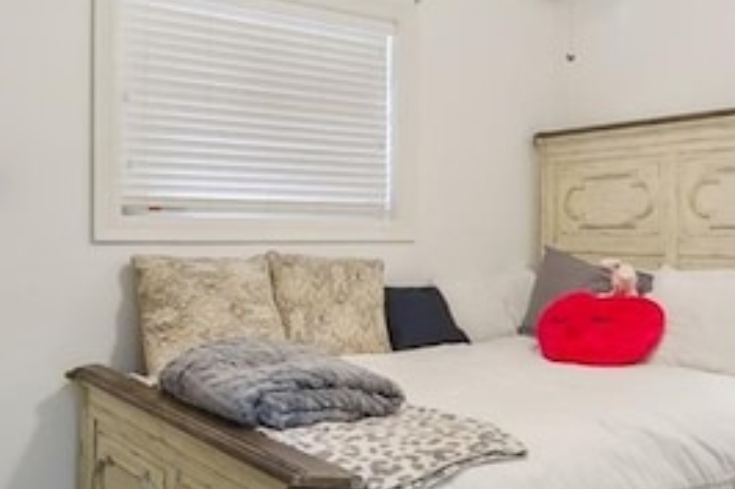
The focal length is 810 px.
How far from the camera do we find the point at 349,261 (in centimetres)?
345

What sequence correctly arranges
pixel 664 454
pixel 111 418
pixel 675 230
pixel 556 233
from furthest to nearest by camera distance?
pixel 556 233 > pixel 675 230 > pixel 111 418 > pixel 664 454

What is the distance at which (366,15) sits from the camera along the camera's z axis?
12.1 ft

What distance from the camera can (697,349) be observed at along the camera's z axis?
2749 mm

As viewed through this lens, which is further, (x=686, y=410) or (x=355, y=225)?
(x=355, y=225)

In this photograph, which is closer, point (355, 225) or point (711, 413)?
point (711, 413)

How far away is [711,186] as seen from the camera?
3371 mm

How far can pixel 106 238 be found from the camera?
308 cm

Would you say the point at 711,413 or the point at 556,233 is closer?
the point at 711,413

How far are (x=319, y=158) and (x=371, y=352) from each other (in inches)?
35.3

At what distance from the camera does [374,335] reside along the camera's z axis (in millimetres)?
3308

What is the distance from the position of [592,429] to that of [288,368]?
77 cm

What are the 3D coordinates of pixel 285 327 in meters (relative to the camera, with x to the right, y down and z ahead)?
(-0.29, 0.31, 3.11)

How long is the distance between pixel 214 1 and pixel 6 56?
81 centimetres

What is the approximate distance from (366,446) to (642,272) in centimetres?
205

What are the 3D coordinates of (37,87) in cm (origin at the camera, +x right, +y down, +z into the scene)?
(-113, -55, 298)

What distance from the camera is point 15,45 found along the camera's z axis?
2.94m

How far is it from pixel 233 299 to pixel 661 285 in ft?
5.32

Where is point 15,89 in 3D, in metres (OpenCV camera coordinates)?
(-1.18, -0.53, 2.93)

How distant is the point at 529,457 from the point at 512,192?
2544 mm

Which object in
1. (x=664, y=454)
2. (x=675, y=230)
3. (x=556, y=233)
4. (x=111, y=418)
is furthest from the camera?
(x=556, y=233)

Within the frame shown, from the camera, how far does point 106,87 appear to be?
3086mm

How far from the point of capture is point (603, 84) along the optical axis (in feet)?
13.4
